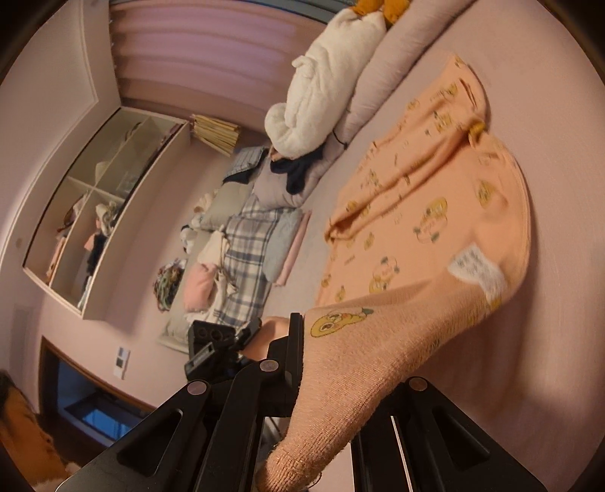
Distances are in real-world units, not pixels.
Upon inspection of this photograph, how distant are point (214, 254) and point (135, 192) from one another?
0.795 meters

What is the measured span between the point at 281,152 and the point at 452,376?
700 mm

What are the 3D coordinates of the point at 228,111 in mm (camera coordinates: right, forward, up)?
(-539, 1397, 1083)

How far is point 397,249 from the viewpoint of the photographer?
22.9 centimetres

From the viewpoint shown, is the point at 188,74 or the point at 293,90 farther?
the point at 188,74

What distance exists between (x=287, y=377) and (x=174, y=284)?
1.331m

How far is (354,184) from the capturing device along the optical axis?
0.427 meters

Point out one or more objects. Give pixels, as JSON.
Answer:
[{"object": "white care label", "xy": [477, 269]}]

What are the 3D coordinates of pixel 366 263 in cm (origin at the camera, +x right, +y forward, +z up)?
(8.1, 28.3, -0.5)

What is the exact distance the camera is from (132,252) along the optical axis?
133.0 centimetres

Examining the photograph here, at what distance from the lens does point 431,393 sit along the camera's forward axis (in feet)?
0.195

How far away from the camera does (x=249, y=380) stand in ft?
0.233

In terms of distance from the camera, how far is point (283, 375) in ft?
0.254

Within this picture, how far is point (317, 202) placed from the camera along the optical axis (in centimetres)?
71.3

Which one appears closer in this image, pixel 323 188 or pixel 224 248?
pixel 323 188

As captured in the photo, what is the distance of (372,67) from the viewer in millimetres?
374

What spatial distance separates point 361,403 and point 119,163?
1.961 metres

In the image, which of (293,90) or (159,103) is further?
(159,103)
